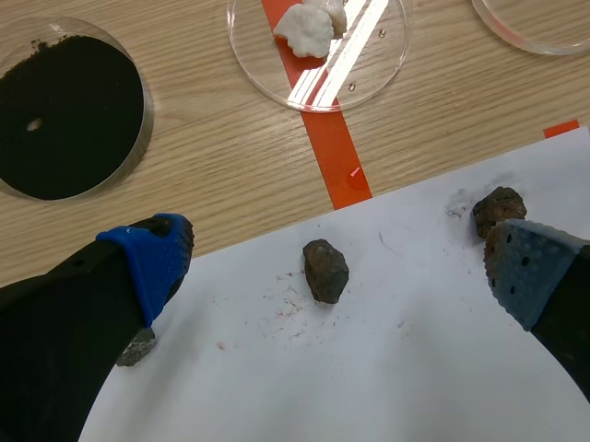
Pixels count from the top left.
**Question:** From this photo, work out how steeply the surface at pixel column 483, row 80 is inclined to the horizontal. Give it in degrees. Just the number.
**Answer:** 0

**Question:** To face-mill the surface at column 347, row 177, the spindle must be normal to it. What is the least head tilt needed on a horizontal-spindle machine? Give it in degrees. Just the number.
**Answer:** 90

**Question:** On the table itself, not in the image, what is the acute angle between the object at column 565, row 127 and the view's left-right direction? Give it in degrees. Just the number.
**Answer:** 19

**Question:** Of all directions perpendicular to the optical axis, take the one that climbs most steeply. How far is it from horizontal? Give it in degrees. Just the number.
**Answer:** 6

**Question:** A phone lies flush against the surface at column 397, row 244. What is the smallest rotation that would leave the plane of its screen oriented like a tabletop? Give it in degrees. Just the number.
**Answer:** 0

